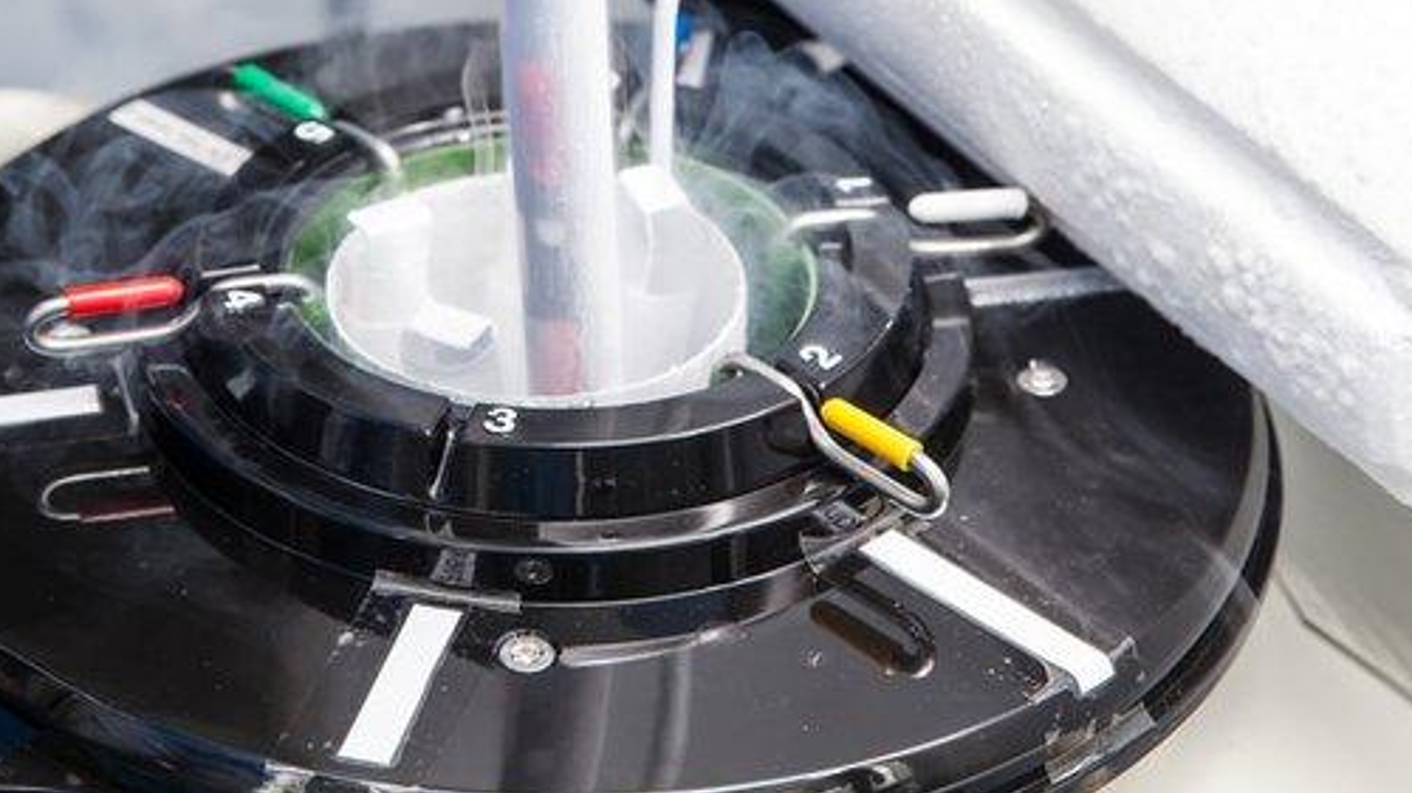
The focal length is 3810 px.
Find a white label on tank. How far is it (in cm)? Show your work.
Pixel: (399, 684)
Edges: (360, 760), (441, 608)
Apparent size = sqrt((441 - 360)^2 + (760 - 608)^2) = 172 px
True size: about 3.5 cm
Distance from the camera = focal length * true size / apparent size = 3810 * 3.5 / 172 = 77.5 cm
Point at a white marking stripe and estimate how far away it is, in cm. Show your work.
Pixel: (989, 608)
Edges: (874, 540), (1114, 678)
Apparent size = sqrt((1114 - 874)^2 + (678 - 540)^2) = 277 px
True size: about 5.7 cm
Distance from the camera = focal length * true size / apparent size = 3810 * 5.7 / 277 = 78.4 cm
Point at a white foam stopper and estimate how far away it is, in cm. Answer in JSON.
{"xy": [1212, 43], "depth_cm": 83.6}
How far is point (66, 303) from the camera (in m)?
0.871
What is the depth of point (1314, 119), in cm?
81.2
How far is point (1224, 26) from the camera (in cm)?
83.5
